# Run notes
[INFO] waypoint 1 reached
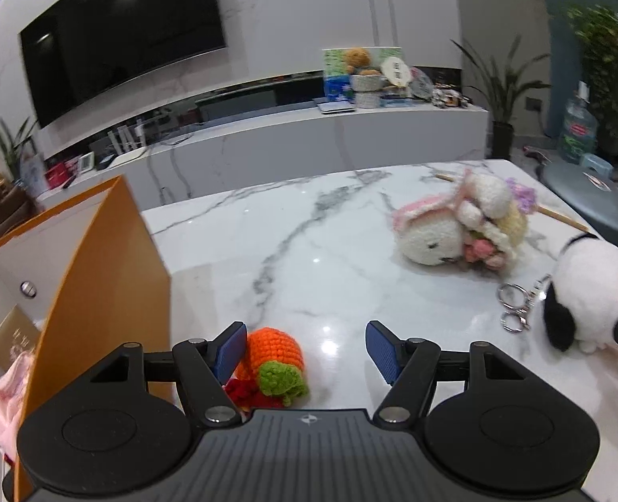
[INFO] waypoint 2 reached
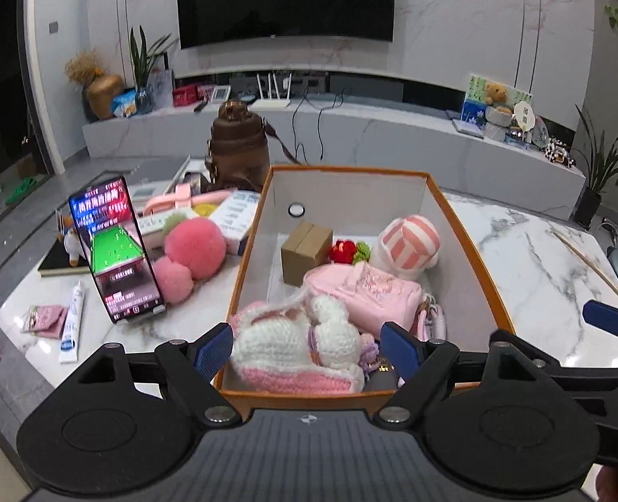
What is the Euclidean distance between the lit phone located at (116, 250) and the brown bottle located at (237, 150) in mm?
277mm.
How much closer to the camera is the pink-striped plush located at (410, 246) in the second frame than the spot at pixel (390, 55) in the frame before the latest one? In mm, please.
894mm.
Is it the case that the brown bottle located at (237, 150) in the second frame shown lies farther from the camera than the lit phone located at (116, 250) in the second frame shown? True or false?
True.
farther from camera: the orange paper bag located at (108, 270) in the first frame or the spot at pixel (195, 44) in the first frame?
The spot at pixel (195, 44) in the first frame.
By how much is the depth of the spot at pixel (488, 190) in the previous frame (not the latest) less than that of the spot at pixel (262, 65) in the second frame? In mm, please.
1265mm.
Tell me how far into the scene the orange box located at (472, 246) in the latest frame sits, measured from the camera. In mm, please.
256mm.
